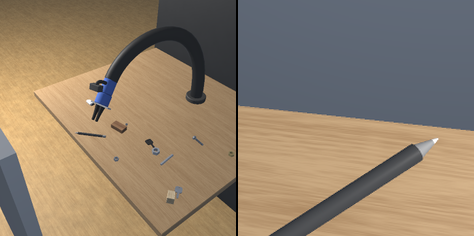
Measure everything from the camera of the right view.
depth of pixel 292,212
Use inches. 7.0
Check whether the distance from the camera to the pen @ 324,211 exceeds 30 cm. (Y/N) N
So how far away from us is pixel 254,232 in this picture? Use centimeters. 17.3
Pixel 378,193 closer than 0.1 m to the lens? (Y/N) N
